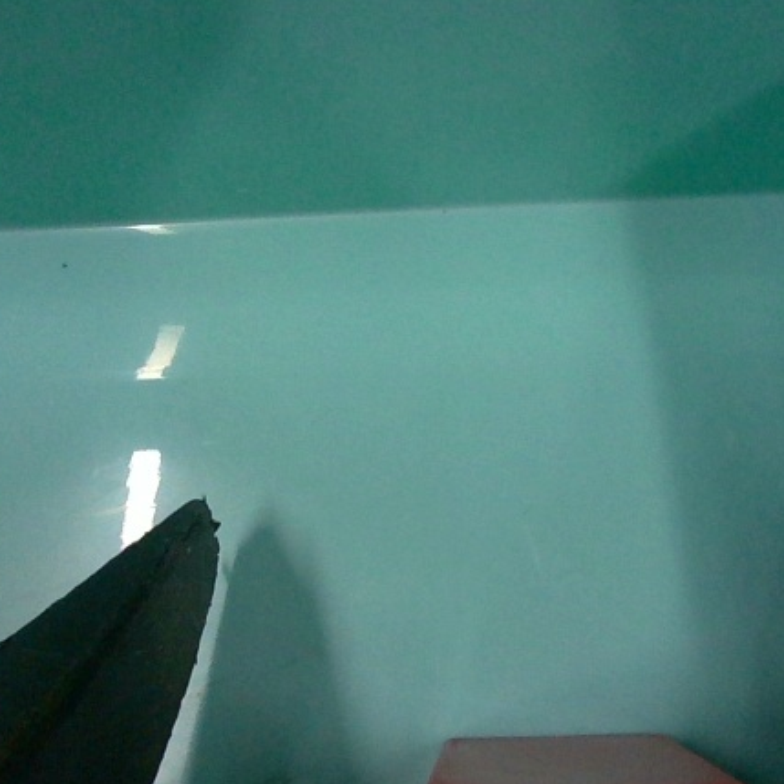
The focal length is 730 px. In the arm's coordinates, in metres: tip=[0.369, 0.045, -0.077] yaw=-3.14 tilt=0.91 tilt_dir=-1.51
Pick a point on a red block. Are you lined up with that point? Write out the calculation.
Red block: at (569, 759)
Going straight down, the gripper lands at: (516, 538)
Gap right in the image ≈ 0.006 m
Gap up in the image ≈ -0.028 m
Image right, in the arm's axes = (cos(yaw), sin(yaw)) = (cos(-3.14), sin(-3.14)) = (-1.000, -0.002)
Image up, in the arm's axes = (-sin(yaw), cos(yaw)) = (0.002, -1.000)
Move = gap right × image right + gap up × image up = 0.006 × (-1.000, -0.002) + (-0.028) × (0.002, -1.000) = (-0.006, 0.028) m
Goal = tip + move = (0.369, 0.045) + (-0.006, 0.028) = (0.363, 0.073) m
Length of the move = √((-0.006)² + 0.028²) = 0.029 m
Lined up (within 0.02 m)? 0.029 ≥ 0.02, so no
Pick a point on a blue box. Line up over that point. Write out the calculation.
Blue box: at (441, 75)
Going straight down, the gripper lands at: (516, 538)
Gap right in the image ≈ -0.010 m
Gap up in the image ≈ 0.056 m
Image right, in the arm's axes = (cos(yaw), sin(yaw)) = (cos(-3.14), sin(-3.14)) = (-1.000, -0.002)
Image up, in the arm's axes = (-sin(yaw), cos(yaw)) = (0.002, -1.000)
Move = gap right × image right + gap up × image up = -0.010 × (-1.000, -0.002) + 0.056 × (0.002, -1.000) = (0.010, -0.056) m
Goal = tip + move = (0.369, 0.045) + (0.010, -0.056) = (0.379, -0.011) m
Length of the move = √(0.010² + (-0.056)²) = 0.057 m
Lined up before moving (within 0.02 m)? 0.057 ≥ 0.02, so no
